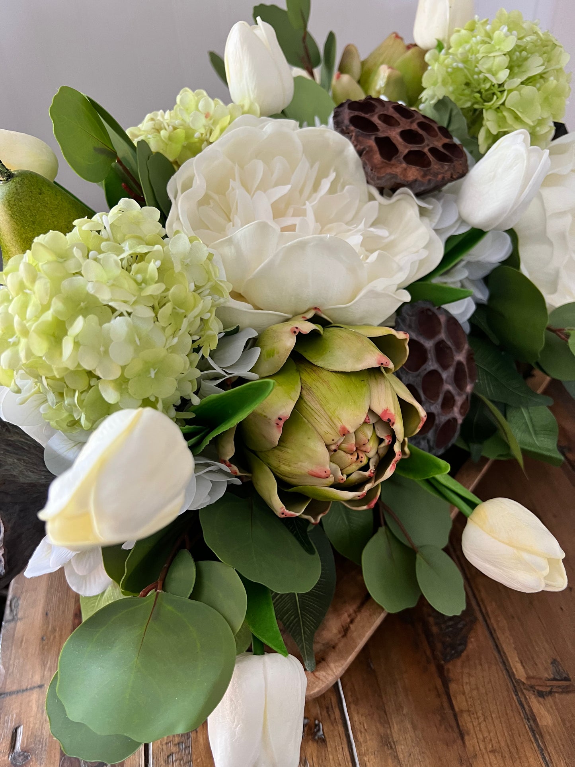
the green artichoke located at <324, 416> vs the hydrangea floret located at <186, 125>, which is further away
the hydrangea floret

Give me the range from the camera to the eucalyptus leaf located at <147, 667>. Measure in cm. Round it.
30 cm

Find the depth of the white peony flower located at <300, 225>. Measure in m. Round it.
0.36 m

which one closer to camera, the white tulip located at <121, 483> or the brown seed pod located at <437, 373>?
the white tulip

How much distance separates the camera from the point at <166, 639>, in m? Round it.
0.30 m

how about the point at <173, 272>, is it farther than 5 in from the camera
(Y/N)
Y

